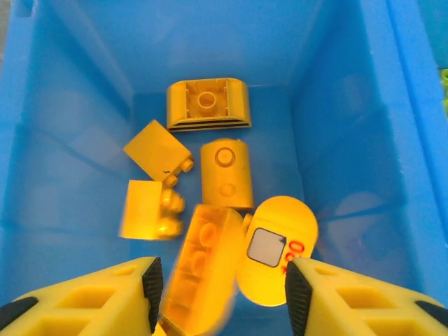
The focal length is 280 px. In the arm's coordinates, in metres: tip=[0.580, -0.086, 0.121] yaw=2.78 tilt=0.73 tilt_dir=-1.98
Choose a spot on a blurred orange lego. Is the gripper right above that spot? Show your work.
Blurred orange lego: at (199, 269)
Going straight down, the gripper lands at: (222, 263)
Error right in the picture ≈ -0.012 m
Error up in the picture ≈ -0.002 m
Picture right, in the arm's axes = (cos(yaw), sin(yaw)) = (cos(2.78), sin(2.78)) = (-0.935, 0.354)
Picture up, in the arm's axes = (-sin(yaw), cos(yaw)) = (-0.354, -0.935)
Move = error right · picture right + error up · picture up = -0.012 · (-0.935, 0.354) + (-0.002) · (-0.354, -0.935) = (0.012, -0.002) m
Target = tip + move = (0.580, -0.086) + (0.012, -0.002) = (0.592, -0.088) m
Length of the move = √(0.012² + (-0.002)²) = 0.012 m
Lined up (within 0.02 m)? 0.012 < 0.02, so yes
